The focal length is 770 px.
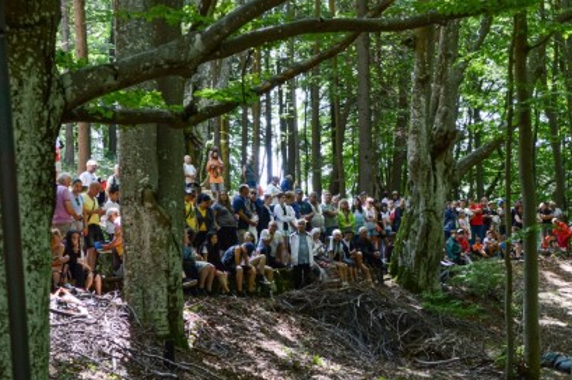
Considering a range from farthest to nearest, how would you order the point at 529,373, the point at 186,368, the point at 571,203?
the point at 571,203, the point at 529,373, the point at 186,368

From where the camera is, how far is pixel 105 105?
643 cm

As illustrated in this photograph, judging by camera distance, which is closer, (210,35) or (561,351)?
(210,35)

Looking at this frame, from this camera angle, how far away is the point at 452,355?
1353cm

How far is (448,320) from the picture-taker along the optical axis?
15267 millimetres

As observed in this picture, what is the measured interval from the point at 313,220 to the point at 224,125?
1087 centimetres

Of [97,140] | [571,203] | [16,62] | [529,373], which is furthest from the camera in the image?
[97,140]

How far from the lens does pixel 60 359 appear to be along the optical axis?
8194 mm

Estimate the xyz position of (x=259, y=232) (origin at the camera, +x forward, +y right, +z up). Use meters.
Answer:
(15.26, -0.53, -0.85)

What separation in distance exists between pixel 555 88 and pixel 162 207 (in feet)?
49.8

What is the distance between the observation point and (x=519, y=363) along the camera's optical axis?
11908 mm

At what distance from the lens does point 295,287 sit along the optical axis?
48.6 ft

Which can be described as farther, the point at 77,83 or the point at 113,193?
the point at 113,193

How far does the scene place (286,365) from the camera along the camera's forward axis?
10.6m

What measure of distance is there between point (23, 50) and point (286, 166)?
3556 centimetres

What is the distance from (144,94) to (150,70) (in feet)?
3.68

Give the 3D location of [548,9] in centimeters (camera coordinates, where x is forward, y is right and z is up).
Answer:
(2076, 689, 475)

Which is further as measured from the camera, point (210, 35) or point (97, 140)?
point (97, 140)

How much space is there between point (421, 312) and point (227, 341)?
215 inches

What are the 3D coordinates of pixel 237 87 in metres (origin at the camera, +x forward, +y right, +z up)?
(7.11, -0.45, 0.95)

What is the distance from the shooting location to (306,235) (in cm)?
1456

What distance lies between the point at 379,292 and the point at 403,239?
2.71 metres

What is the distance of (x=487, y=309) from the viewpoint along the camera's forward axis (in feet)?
58.2
